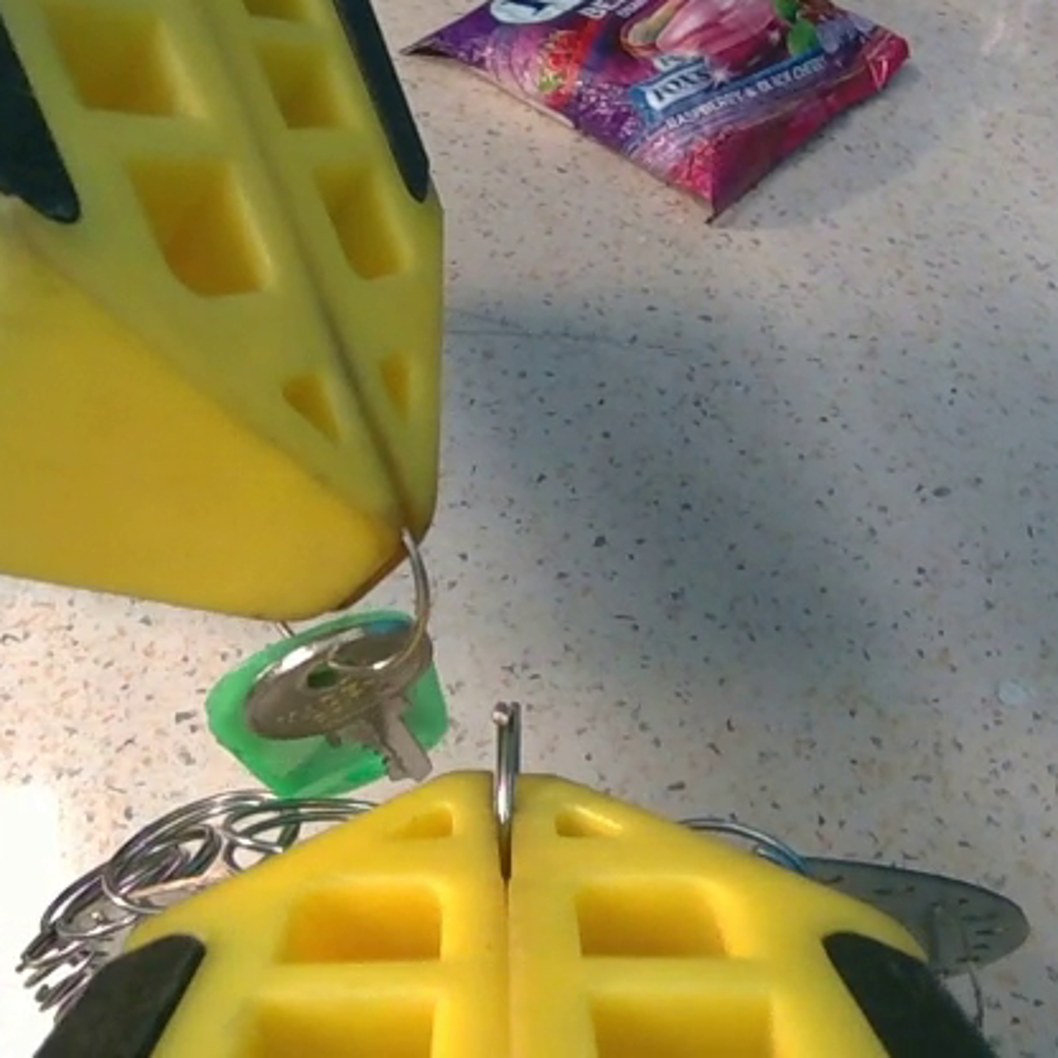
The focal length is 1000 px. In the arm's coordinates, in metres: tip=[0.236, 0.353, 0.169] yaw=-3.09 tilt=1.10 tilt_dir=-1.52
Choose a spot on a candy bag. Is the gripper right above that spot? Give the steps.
Candy bag: at (685, 54)
Spot straight below the gripper: (502, 1042)
Error right in the picture ≈ 0.072 m
Error up in the picture ≈ 0.324 m
Picture right, in the arm's axes = (cos(yaw), sin(yaw)) = (cos(-3.09), sin(-3.09)) = (-0.999, -0.052)
Picture up, in the arm's axes = (-sin(yaw), cos(yaw)) = (0.052, -0.999)
Move = error right × picture right + error up × picture up = 0.072 × (-0.999, -0.052) + 0.324 × (0.052, -0.999) = (-0.055, -0.327) m
New position = tip + move = (0.236, 0.353) + (-0.055, -0.327) = (0.181, 0.026) m
Distance to move = √((-0.055)² + (-0.327)²) = 0.332 m
Lined up (within 0.02 m)? 0.332 ≥ 0.02, so no
